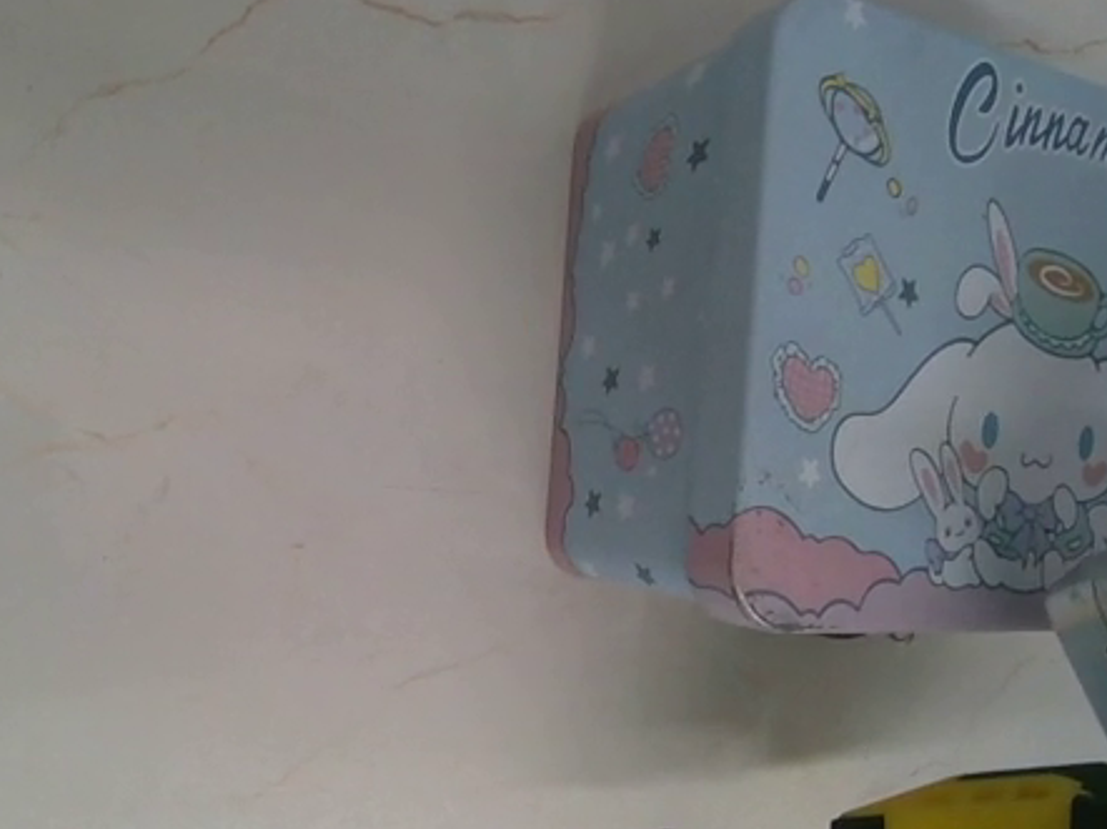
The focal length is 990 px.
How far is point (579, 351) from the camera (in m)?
0.252
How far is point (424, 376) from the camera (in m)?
0.246
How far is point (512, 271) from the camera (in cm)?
25.3
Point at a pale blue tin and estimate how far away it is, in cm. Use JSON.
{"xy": [875, 339], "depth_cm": 20.6}
